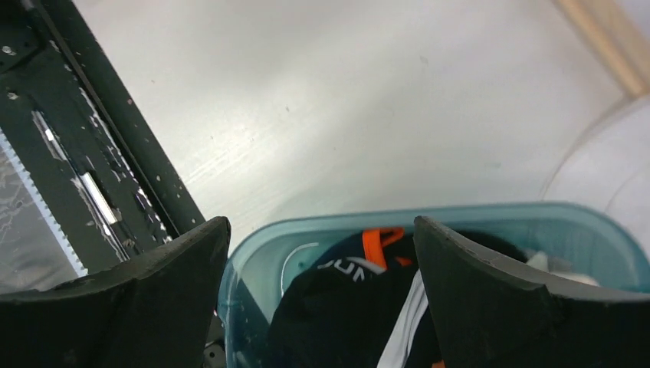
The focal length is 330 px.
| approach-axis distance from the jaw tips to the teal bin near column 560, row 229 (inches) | 2.7 |
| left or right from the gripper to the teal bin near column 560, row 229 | right |
